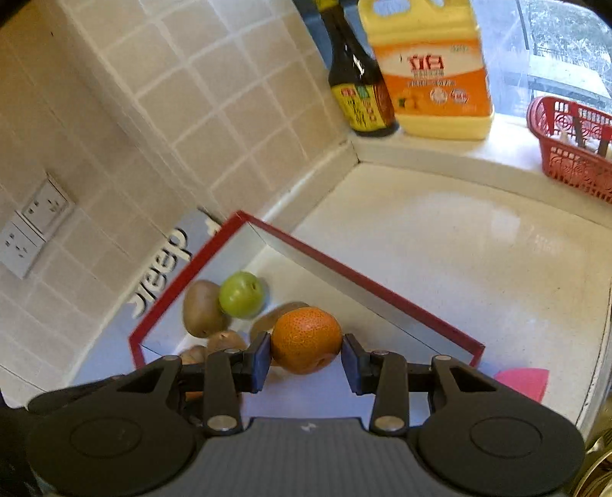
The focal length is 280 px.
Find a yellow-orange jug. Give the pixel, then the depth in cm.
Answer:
(432, 72), 25.4 cm

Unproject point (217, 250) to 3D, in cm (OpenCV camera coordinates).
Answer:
(-11.0, -2.5, 34.1)

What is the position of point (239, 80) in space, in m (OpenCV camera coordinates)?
(-0.083, -0.235, 0.292)

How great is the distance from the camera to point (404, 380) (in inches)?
2.92

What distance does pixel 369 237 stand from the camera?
34.9 centimetres

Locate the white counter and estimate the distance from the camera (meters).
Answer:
[478,248], 0.273 meters

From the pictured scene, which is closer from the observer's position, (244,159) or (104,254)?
(244,159)

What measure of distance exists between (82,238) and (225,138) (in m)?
0.311

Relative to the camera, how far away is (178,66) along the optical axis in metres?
0.239

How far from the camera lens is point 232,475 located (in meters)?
0.042

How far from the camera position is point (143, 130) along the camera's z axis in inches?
11.25

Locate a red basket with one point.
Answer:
(573,149)

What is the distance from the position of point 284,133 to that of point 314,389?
321 millimetres

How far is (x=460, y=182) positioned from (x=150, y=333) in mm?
453

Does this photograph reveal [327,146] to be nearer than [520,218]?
No

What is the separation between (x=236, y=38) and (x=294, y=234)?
0.288 meters

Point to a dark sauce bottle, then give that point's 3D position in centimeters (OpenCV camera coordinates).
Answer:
(357, 84), at (7.0, -25.5, 32.8)

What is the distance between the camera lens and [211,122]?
296mm

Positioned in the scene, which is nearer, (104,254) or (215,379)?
(215,379)

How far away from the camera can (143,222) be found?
0.455 m

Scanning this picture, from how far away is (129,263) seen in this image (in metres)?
0.461
